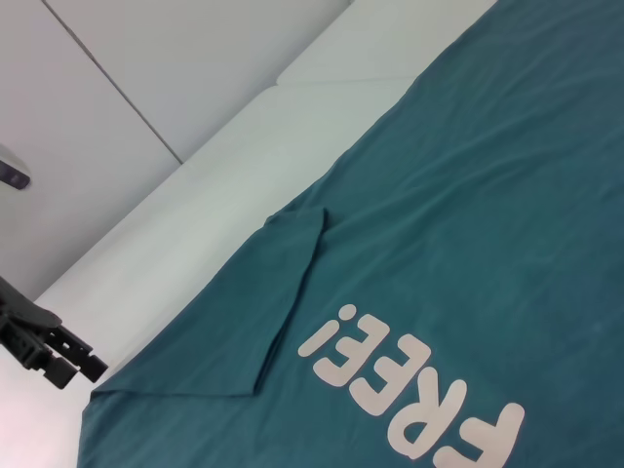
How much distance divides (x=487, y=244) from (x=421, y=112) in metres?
0.218

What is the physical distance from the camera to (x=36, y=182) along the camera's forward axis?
0.807 meters

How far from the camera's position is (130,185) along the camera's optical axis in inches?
34.38

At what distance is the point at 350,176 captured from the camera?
551mm

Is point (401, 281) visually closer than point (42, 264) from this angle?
Yes

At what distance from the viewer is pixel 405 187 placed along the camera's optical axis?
0.495 metres

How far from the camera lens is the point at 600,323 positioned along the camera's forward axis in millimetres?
305

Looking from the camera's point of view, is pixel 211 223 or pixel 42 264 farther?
pixel 42 264

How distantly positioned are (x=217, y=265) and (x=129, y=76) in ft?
1.297

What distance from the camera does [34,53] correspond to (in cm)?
77.3

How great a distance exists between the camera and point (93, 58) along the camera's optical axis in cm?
81.2

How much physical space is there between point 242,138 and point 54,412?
0.425m

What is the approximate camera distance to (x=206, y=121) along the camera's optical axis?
914mm

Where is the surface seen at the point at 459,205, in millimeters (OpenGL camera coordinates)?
(105, 23, -438)

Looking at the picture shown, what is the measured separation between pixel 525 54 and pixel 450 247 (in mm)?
239

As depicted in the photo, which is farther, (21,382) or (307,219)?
(21,382)

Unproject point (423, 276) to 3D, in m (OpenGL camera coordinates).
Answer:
(0.073, -0.028, -0.405)
